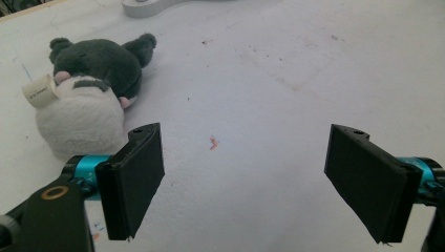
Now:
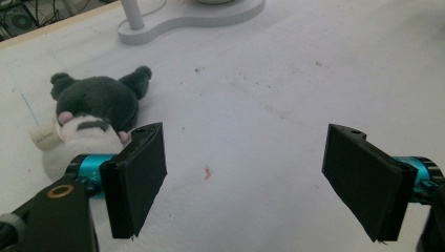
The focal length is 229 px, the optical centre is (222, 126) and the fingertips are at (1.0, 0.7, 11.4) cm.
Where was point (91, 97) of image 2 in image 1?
[91, 57]
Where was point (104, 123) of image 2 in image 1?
[103, 83]
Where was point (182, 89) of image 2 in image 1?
[188, 61]
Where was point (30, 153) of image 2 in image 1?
[29, 120]
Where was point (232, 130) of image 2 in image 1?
[240, 101]
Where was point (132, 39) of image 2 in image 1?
[137, 11]
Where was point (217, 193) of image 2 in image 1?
[223, 164]
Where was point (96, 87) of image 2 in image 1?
[95, 48]
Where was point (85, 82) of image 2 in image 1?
[84, 43]
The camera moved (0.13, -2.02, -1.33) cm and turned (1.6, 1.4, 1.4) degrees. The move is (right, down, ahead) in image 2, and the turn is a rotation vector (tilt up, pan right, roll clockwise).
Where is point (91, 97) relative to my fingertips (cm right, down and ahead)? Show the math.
In image 1: (91, 57)
Lens distortion: small
With the camera's turn undone = (91, 57) rotated by (-1.6, -1.4, -1.4) degrees = (83, 66)
Shift in y = 66 − 97 = -31 px
Pixels from centre = 66 − 126 = -60 px
Depth = (focal length × move down − pixels from centre × move ahead) ÷ shift = (229 × (-2.02) − (-60) × (-1.33)) ÷ (-31) = (-462.58 − 79.8) ÷ (-31) = -542.38 ÷ (-31) = 17.5 cm
Right of the camera = (x − centre x) × depth ÷ focal length = (91 − 222) × 17.5 ÷ 229 = -10.0 cm
Down from the camera = (y − centre y) × depth ÷ focal length = (97 − 126) × 17.5 ÷ 229 = -2.2 cm
From the fingertips = (right, down, depth) − fingertips = (-10.0, -2.2, 17.5) − (1.0, 0.7, 11.4) = (-11.0, -2.9, 6.1) cm
Between the fingers? no
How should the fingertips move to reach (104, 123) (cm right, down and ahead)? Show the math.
In image 1: (103, 83)
Lens distortion: small
With the camera's turn undone = (103, 83) rotated by (-1.6, -1.4, -1.4) degrees = (95, 92)
Shift in y = 92 − 123 = -31 px
Pixels from centre = 92 − 126 = -34 px
Depth = (focal length × move down − pixels from centre × move ahead) ÷ shift = (229 × (-2.02) − (-34) × (-1.33)) ÷ (-31) = (-462.58 − 45.22) ÷ (-31) = -507.8 ÷ (-31) = 16.4 cm
Right of the camera ≈ -8.6 cm
Down from the camera ≈ -0.2 cm
From the fingertips = (right, down, depth) − fingertips = (-8.6, -0.2, 16.4) − (1.0, 0.7, 11.4) = (-9.6, -0.9, 5.0) cm
Between the fingers? no
